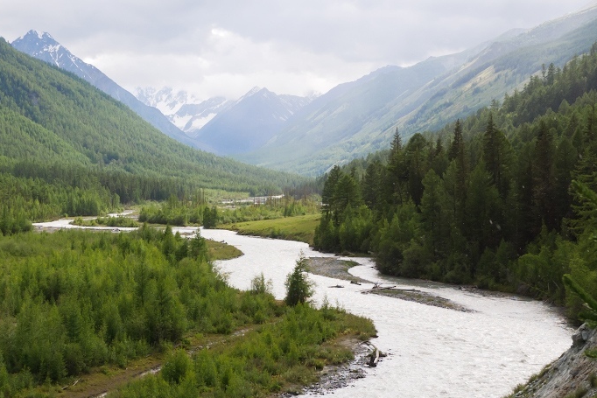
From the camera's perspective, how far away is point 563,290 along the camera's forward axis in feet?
162

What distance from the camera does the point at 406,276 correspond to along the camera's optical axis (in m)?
67.4

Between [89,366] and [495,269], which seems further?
[495,269]

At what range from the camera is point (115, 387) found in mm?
29114

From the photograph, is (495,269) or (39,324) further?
(495,269)

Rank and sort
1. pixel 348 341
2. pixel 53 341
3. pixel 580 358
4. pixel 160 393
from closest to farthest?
pixel 580 358 → pixel 160 393 → pixel 53 341 → pixel 348 341

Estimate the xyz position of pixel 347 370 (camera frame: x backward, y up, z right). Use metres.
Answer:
(-31.90, -9.03, 2.46)

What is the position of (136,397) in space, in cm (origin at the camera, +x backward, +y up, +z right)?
(-2503, -867, -707)

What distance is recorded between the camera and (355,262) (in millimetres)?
77280

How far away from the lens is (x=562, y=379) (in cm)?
1645

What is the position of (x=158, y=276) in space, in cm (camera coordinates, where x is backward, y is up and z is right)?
(-4345, -578, -1037)

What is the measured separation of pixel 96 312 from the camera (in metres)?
36.5

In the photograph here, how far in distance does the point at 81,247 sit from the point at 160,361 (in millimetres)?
34445

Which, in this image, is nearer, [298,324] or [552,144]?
[298,324]

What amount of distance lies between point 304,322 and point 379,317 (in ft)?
28.2

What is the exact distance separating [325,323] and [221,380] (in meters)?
11.8

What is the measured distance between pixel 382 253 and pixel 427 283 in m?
9.19

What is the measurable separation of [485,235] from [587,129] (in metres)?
14.0

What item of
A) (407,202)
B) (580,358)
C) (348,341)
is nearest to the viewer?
(580,358)

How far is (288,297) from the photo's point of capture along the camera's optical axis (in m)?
45.9

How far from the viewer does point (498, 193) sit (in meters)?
66.1

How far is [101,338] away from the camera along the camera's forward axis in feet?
110

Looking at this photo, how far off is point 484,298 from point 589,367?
131 feet
